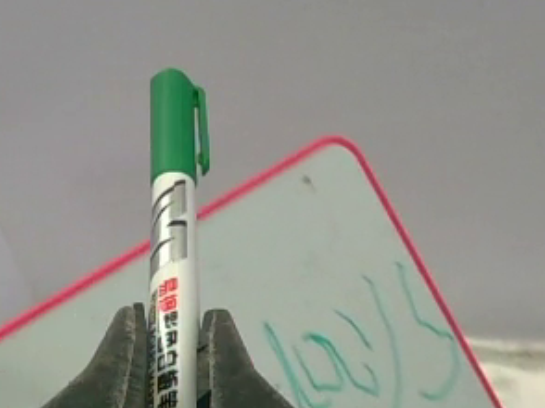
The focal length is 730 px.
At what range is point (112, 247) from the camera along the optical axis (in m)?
0.90

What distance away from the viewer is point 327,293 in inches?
19.52

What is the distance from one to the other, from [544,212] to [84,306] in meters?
0.42

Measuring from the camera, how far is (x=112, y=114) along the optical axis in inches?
30.90

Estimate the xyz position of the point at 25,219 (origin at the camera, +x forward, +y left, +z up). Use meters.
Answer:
(0.939, 0.328, -0.021)

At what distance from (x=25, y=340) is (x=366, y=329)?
23.2cm

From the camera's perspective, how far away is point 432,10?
59.5 cm

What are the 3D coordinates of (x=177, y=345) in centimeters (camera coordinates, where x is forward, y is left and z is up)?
(12.8, 1.7, -2.5)

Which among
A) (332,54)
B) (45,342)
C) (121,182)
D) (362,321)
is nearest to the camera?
(45,342)

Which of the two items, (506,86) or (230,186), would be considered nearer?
(506,86)

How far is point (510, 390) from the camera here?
0.66 m

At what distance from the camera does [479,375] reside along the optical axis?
1.792 feet

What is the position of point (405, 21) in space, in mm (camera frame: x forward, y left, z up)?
(608, -107, 149)

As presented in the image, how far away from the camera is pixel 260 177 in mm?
492

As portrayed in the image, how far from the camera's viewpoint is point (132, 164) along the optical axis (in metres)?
0.81

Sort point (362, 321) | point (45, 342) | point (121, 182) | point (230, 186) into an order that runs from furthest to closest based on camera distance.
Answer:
point (121, 182)
point (230, 186)
point (362, 321)
point (45, 342)

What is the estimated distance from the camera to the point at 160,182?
165mm

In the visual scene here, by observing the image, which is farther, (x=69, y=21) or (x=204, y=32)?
(x=69, y=21)

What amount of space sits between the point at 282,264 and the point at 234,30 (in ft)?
0.92

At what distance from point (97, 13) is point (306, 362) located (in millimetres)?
433

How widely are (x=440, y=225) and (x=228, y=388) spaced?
2.031 feet

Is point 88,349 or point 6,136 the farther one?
point 6,136
